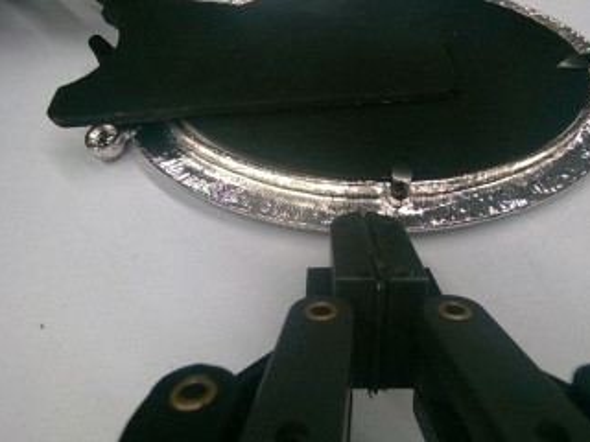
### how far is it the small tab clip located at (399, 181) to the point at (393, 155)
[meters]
Around 0.01m.

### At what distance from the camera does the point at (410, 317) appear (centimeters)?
I'd estimate 7cm.

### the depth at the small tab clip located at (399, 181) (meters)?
I'd estimate 0.10m.

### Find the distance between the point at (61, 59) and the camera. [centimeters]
Depth: 17cm.

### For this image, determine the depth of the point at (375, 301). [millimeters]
The point at (375, 301) sits about 71mm away.

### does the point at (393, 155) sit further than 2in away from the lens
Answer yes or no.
yes

